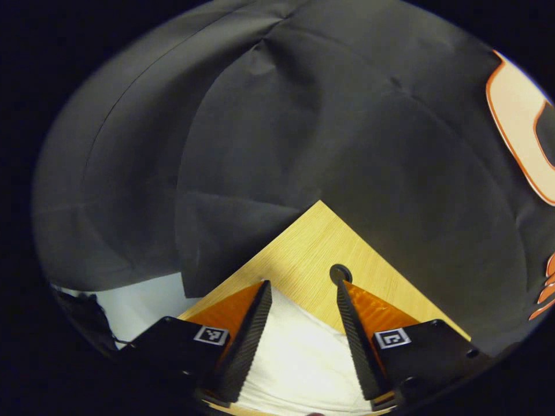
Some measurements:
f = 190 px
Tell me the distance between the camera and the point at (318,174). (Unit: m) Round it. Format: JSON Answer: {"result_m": 0.39}
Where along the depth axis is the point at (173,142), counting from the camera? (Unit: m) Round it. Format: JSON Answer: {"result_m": 0.30}
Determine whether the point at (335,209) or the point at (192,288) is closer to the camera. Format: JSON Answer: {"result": "point at (335,209)"}
